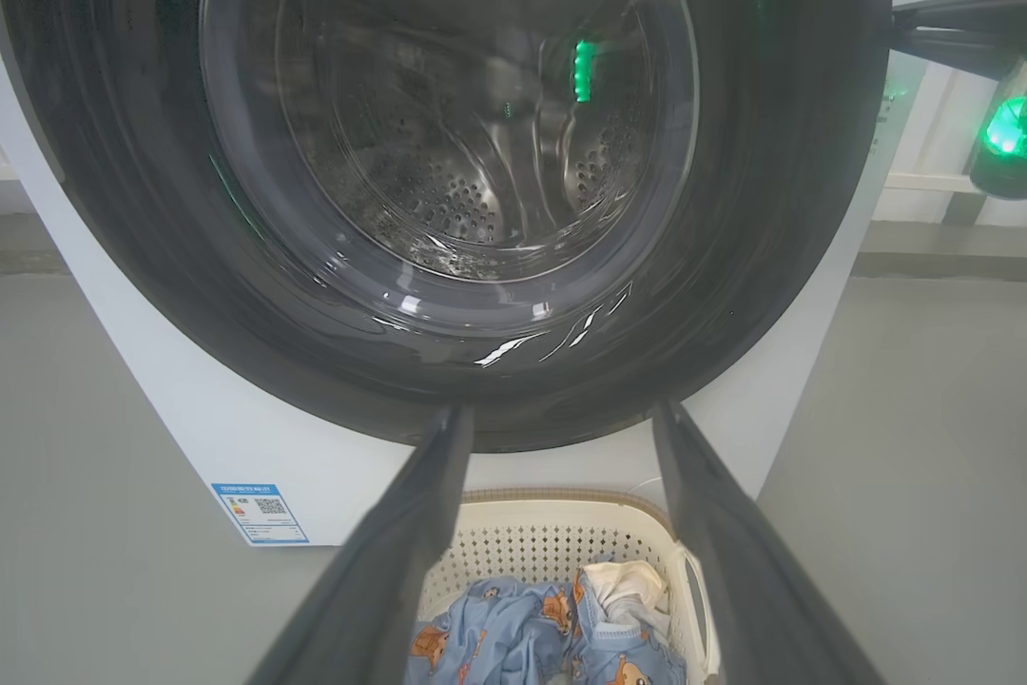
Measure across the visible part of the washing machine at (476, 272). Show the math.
True size ≈ 55.3 cm
Endpoints: (72, 272), (848, 272)
Apparent size = 848 - 72 = 776 px
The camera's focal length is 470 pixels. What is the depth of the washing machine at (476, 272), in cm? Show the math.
Depth = focal length × true size / apparent size = 470 × 55.3 / 776 = 33.5 cm
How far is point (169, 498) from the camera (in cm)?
56.7
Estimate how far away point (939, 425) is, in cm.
70.4
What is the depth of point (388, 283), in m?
0.365
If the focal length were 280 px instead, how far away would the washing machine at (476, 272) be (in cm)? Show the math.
Depth = focal length × true size / apparent size = 280 × 55.3 / 776 = 20.0 cm
